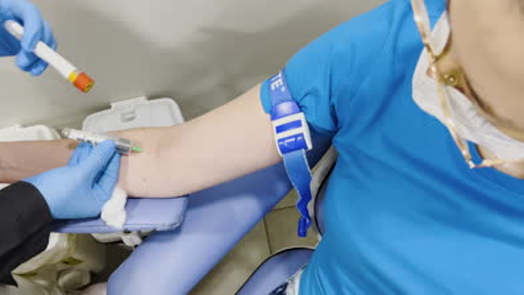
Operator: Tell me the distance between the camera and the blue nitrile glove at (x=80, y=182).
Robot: 88.5 centimetres
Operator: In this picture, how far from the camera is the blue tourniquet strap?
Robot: 82.0 centimetres
